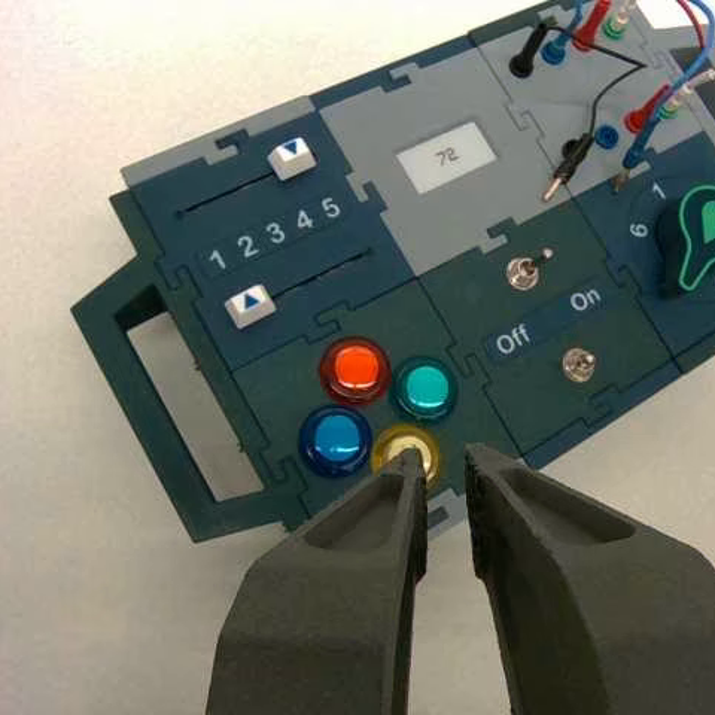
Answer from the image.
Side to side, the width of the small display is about 25 mm.
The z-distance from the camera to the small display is 332 mm.
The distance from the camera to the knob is 327 mm.
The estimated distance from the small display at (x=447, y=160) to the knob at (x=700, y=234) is 134 mm.
